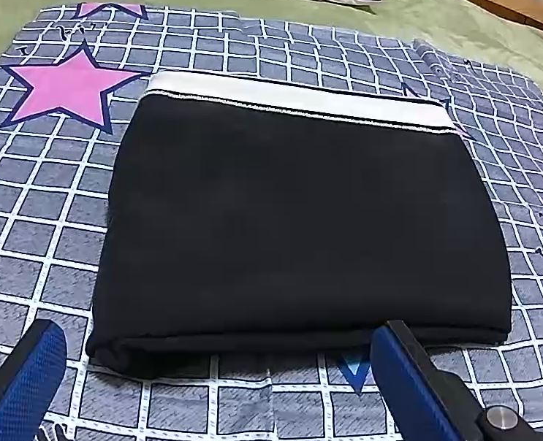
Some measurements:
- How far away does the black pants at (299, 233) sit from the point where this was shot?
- It's about 325 millimeters away.
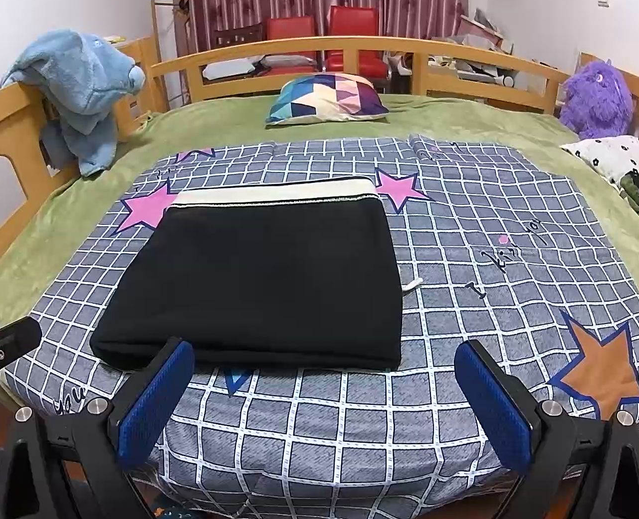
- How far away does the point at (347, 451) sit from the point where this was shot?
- It's about 224 millimeters away.
